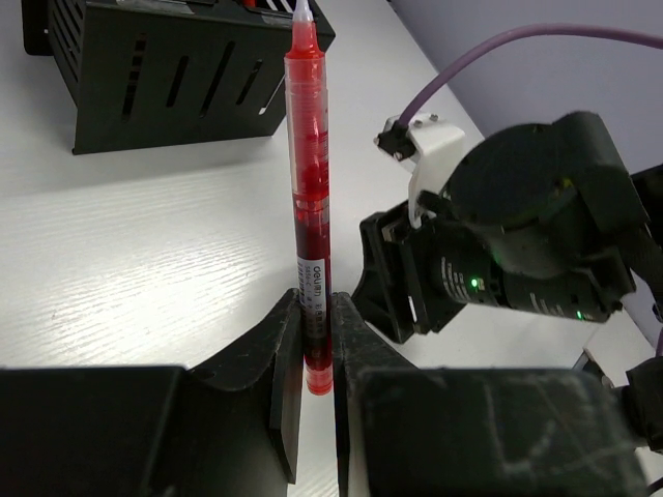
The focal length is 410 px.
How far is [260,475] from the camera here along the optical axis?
0.073 meters

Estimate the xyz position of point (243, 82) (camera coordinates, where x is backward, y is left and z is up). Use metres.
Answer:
(-0.322, 0.072, 0.137)

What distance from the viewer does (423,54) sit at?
723 millimetres

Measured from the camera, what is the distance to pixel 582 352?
0.551 metres

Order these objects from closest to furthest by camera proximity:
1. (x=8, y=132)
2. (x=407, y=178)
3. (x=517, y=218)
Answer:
1. (x=517, y=218)
2. (x=8, y=132)
3. (x=407, y=178)

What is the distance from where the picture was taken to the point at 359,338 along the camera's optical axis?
0.317 feet

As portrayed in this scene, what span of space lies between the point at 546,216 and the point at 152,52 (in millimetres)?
247

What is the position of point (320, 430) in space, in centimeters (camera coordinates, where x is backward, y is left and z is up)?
(-30.4, 1.0, -13.2)

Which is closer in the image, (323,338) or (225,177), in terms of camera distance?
(323,338)

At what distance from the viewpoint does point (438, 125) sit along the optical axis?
0.894 ft

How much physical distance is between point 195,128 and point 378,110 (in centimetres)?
29.1

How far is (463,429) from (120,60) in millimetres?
291

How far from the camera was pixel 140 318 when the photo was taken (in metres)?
0.273

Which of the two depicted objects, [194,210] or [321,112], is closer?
[321,112]

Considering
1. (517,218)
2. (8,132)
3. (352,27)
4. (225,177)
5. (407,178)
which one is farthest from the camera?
(352,27)

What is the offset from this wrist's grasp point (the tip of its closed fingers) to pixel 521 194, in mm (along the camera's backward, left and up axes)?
(-21, -85, 42)

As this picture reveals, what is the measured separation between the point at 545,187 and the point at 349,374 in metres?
0.133

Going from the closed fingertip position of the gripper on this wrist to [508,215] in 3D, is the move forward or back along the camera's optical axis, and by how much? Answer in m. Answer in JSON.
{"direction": "forward", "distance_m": 0.021}

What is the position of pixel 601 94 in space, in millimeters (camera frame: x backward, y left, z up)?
(-616, -410, 245)

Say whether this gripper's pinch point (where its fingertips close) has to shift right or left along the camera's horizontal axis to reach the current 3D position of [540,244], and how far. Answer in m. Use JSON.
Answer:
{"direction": "right", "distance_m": 0.098}

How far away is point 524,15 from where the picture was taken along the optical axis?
0.659 metres

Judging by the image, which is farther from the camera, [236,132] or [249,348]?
[236,132]

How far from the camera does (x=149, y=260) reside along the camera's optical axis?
29.4 cm

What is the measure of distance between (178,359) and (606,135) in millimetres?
272

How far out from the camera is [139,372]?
0.035 metres

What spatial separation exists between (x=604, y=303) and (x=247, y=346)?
0.659 ft

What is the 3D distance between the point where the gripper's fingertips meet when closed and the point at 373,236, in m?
0.134
